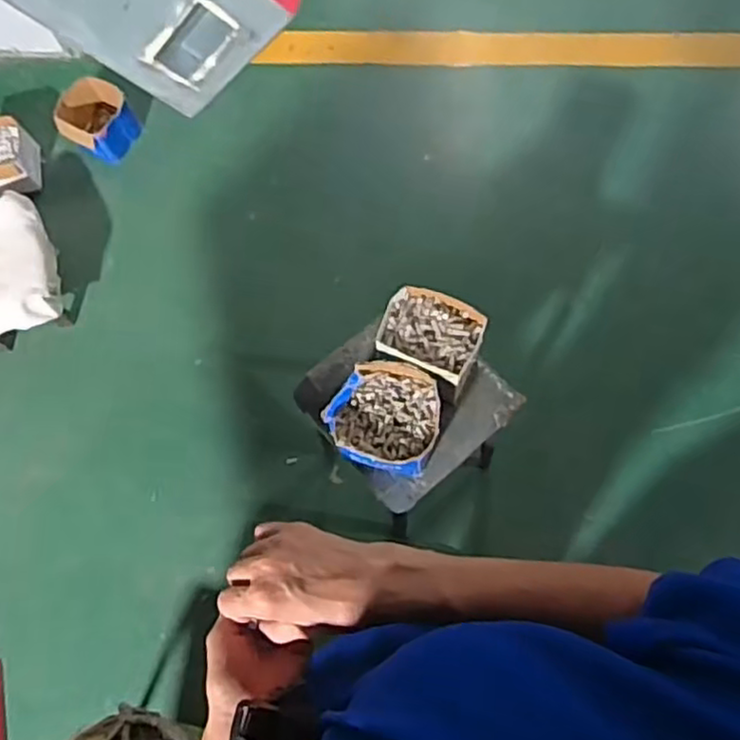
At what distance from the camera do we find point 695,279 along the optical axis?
1.519 metres

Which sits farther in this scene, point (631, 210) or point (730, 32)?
point (730, 32)

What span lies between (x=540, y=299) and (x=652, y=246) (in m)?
0.296

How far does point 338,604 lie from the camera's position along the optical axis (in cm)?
44.1

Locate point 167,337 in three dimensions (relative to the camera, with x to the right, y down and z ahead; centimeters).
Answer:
(-46.2, -7.3, 160.0)

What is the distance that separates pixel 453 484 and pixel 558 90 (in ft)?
3.208

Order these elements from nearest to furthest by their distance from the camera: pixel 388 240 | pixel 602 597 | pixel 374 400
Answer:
pixel 602 597 < pixel 374 400 < pixel 388 240

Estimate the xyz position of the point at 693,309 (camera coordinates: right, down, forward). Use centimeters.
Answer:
(69.6, -12.8, 147.6)

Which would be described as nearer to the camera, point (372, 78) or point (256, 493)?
point (256, 493)

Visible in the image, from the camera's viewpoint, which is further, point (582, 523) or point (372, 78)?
point (372, 78)

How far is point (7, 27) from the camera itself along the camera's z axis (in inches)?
71.22

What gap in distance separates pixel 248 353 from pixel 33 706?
2.721ft

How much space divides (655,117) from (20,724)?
190.8 centimetres

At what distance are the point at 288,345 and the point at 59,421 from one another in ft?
1.725

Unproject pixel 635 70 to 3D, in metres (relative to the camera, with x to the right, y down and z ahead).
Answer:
(0.641, -0.720, 1.702)

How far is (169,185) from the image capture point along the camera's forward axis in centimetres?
171.6

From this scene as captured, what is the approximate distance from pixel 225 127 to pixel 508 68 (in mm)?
699

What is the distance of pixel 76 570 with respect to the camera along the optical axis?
4.667 ft

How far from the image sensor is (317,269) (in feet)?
5.577

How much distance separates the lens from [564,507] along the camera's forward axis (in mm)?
1404

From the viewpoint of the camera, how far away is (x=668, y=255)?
62.76 inches

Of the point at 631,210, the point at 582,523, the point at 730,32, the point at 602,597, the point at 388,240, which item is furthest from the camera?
the point at 730,32

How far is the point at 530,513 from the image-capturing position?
54.98 inches
